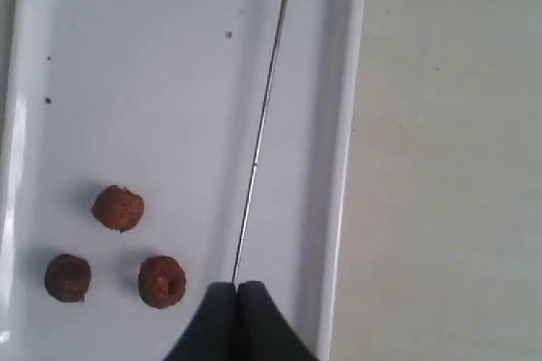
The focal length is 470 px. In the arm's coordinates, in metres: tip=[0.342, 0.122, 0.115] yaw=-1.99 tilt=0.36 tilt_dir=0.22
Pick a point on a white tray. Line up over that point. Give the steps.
White tray: at (154, 93)
Spot straight below the gripper: (285, 234)
Gap right in the picture ≈ -0.074 m
Gap up in the picture ≈ 0.073 m
Picture right, in the arm's axes = (cos(yaw), sin(yaw)) = (cos(-1.99), sin(-1.99)) = (-0.407, -0.913)
Picture up, in the arm's axes = (-sin(yaw), cos(yaw)) = (0.913, -0.407)
Move = gap right × picture right + gap up × picture up = -0.074 × (-0.407, -0.913) + 0.073 × (0.913, -0.407) = (0.097, 0.038) m
Goal = tip + move = (0.342, 0.122) + (0.097, 0.038) = (0.439, 0.160) m
Length of the move = √(0.097² + 0.038²) = 0.104 m
Already lined up (within 0.02 m)? 0.104 ≥ 0.02, so no
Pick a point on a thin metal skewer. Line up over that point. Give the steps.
Thin metal skewer: at (284, 1)
Spot straight below the gripper: (285, 234)
Gap right in the picture ≈ -0.004 m
Gap up in the picture ≈ 0.120 m
Picture right, in the arm's axes = (cos(yaw), sin(yaw)) = (cos(-1.99), sin(-1.99)) = (-0.407, -0.913)
Picture up, in the arm's axes = (-sin(yaw), cos(yaw)) = (0.913, -0.407)
Move = gap right × picture right + gap up × picture up = -0.004 × (-0.407, -0.913) + 0.120 × (0.913, -0.407) = (0.111, -0.045) m
Goal = tip + move = (0.342, 0.122) + (0.111, -0.045) = (0.453, 0.077) m
Length of the move = √(0.111² + (-0.045)²) = 0.120 m
Already lined up (within 0.02 m)? 0.120 ≥ 0.02, so no
